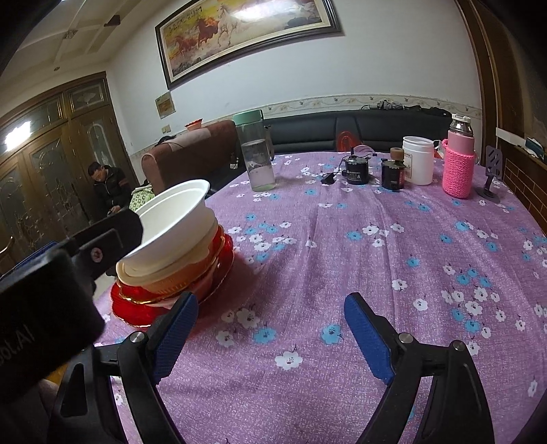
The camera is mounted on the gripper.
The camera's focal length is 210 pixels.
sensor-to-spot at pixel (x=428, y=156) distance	0.355 metres
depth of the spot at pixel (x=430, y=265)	0.221 metres
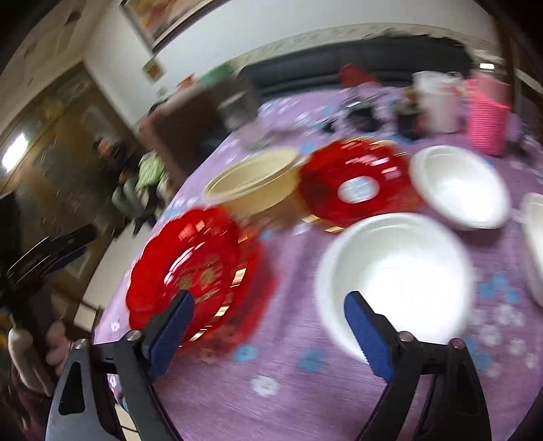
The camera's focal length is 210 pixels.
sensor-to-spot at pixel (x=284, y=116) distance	0.482 metres
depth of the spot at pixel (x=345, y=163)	0.274 metres
